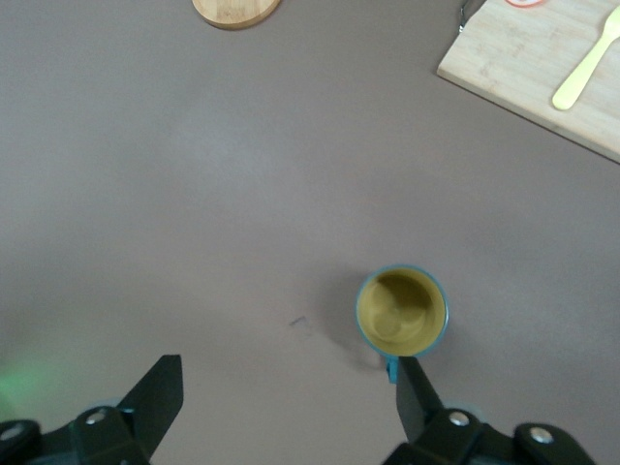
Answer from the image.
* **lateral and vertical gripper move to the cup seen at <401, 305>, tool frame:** 96 mm to the right, then 22 mm down
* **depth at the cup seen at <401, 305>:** 364 mm
